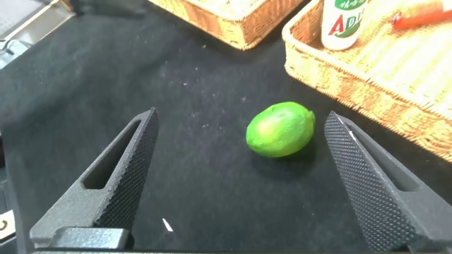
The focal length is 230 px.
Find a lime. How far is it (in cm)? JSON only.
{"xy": [280, 129], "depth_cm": 25.6}
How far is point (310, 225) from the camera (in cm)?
25.2
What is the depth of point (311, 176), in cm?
27.7
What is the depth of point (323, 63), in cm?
27.8
